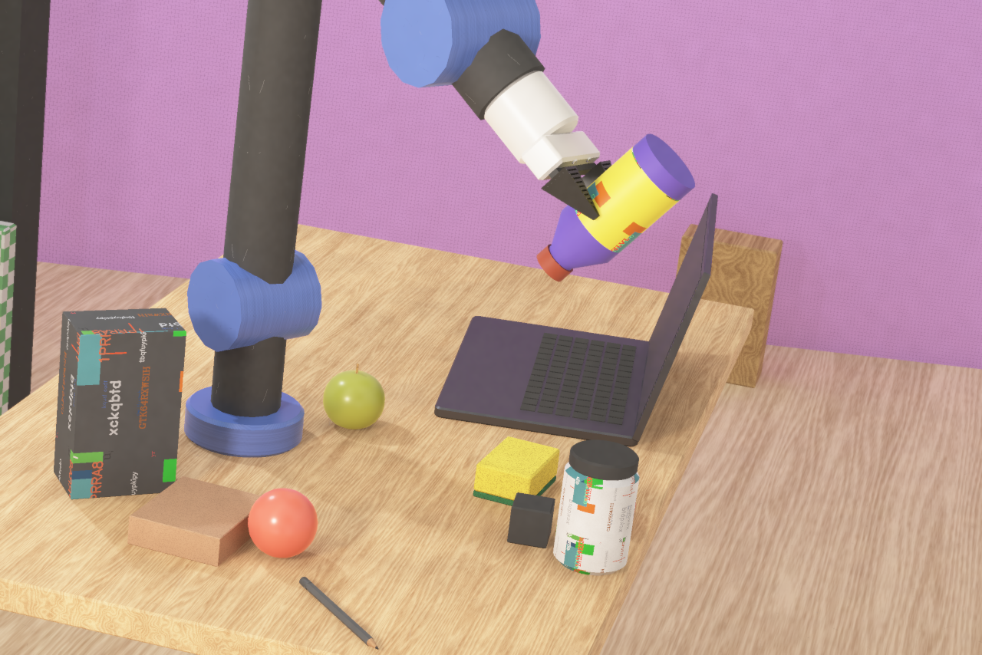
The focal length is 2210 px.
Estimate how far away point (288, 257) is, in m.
2.172
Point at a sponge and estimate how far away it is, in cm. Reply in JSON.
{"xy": [515, 471], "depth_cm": 215.7}
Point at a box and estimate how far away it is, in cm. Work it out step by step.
Pixel: (119, 402)
Endpoints: (114, 495), (125, 309)
Size in pixels = √((125 - 114)² + (495 - 309)²) = 186 px
True size ≈ 17.6 cm
Distance from the camera = focal length · true size / size in pixels = 2210 · 17.6 / 186 = 209.1 cm
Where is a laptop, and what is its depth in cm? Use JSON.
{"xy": [575, 366], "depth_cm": 253.0}
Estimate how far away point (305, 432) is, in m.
2.281
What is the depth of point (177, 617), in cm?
186.2
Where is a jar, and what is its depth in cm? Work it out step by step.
Pixel: (597, 508)
Endpoints: (587, 573), (606, 441)
Size in pixels = √((606 - 587)² + (573 - 441)²) = 133 px
True size ≈ 12.3 cm
Distance from the camera = focal length · true size / size in pixels = 2210 · 12.3 / 133 = 204.4 cm
